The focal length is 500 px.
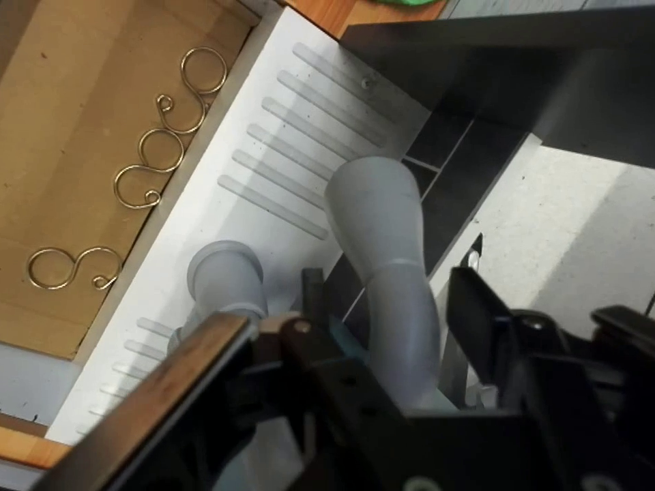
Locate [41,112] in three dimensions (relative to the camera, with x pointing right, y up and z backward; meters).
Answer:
(-0.202, 0.094, -0.349)

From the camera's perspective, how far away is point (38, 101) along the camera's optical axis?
0.34m

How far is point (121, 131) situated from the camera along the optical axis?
37.3 centimetres

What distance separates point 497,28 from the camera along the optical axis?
176 millimetres

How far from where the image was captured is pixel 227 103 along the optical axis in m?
0.32

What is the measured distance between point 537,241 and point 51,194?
665mm

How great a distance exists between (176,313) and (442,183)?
192 mm

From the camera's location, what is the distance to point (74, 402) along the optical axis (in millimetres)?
338

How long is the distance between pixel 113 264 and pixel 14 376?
0.363ft

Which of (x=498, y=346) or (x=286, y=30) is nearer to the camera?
(x=498, y=346)

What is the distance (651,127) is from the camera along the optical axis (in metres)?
0.17

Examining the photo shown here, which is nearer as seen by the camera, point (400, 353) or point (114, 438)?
point (114, 438)

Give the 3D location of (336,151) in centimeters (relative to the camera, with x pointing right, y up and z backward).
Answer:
(0.5, 6.1, -32.3)

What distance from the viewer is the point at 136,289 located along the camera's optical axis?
322mm

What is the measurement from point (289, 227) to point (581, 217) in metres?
0.61

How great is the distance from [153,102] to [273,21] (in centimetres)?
12.8

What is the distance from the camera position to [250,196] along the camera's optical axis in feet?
1.05

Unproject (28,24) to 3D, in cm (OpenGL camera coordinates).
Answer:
(-19.8, 14.7, -32.5)

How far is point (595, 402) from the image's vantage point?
0.09 meters

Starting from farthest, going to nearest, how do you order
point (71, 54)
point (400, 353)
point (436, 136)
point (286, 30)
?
point (71, 54) → point (436, 136) → point (286, 30) → point (400, 353)

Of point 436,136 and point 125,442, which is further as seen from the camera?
point 436,136

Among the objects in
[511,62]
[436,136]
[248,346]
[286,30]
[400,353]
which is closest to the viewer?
[248,346]

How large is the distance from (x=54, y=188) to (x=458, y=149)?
292 mm
